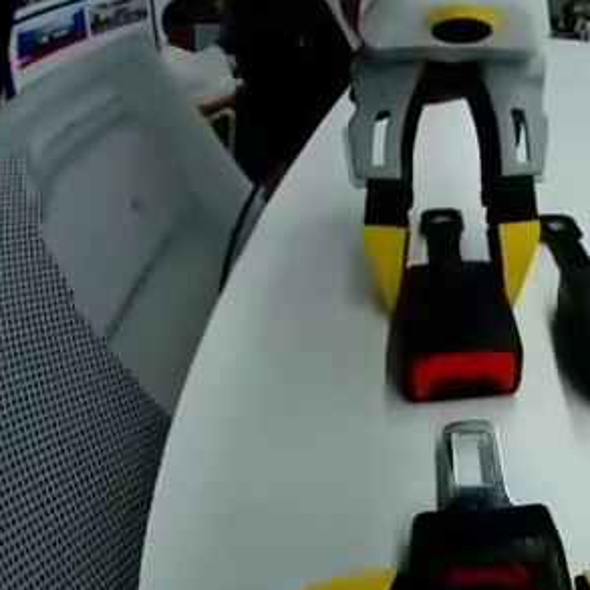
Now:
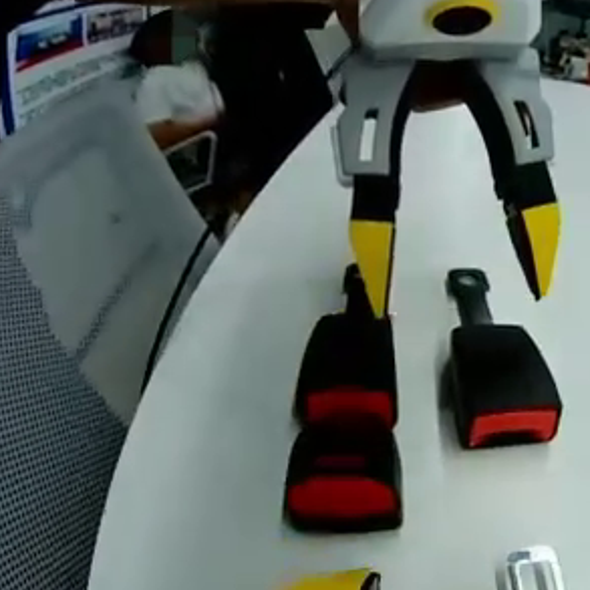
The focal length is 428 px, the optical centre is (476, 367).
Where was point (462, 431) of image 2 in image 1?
out of view
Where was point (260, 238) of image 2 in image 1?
[312, 194]
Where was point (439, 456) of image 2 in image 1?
[567, 416]
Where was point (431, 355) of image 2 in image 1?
[541, 305]
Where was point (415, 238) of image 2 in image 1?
hidden
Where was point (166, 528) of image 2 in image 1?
[236, 527]
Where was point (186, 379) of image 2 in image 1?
[245, 347]
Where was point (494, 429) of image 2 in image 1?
out of view
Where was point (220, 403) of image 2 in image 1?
[291, 371]
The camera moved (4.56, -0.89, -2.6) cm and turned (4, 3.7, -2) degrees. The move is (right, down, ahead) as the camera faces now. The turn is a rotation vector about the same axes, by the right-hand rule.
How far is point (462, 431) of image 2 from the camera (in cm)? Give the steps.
Same point in image 1: out of view, so can't triangulate
Estimated depth ≈ 21.4 cm
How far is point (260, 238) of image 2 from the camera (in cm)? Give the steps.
Same point in image 1: (312, 194)
Lens distortion: too large to triangulate
Estimated depth ≈ 34.8 cm
